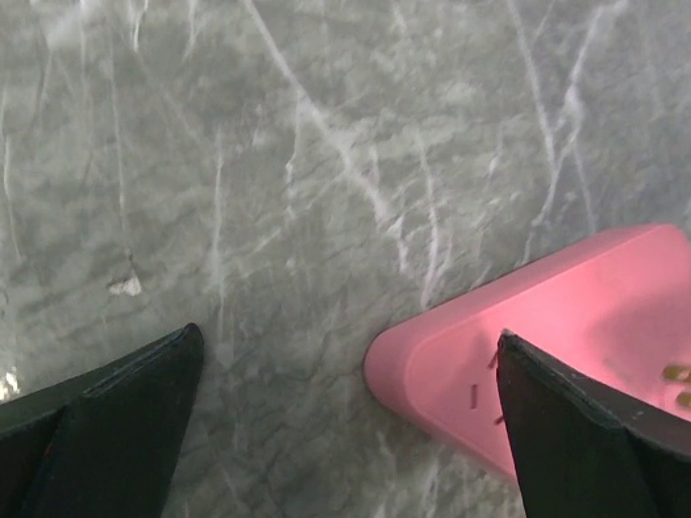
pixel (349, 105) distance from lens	0.202 m
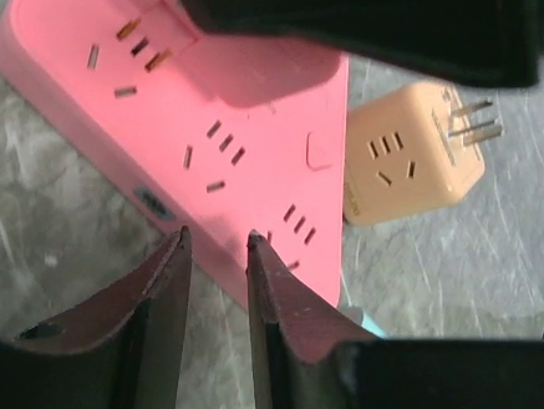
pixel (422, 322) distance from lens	0.287 m
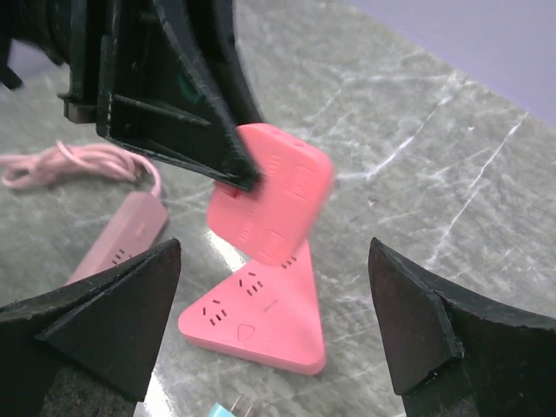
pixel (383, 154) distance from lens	0.451 m
